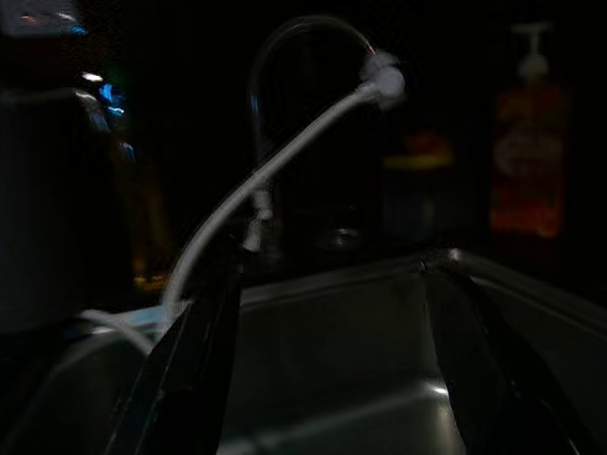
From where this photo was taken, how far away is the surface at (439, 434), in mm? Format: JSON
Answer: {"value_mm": 474}
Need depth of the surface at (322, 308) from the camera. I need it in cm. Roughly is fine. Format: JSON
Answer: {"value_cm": 48}
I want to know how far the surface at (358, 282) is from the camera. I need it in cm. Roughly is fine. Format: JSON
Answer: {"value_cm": 50}
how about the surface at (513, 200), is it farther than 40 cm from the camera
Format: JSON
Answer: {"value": true}
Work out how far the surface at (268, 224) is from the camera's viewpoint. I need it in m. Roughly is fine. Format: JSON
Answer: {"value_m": 0.48}
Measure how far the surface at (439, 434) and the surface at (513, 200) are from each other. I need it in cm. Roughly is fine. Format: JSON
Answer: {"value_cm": 31}
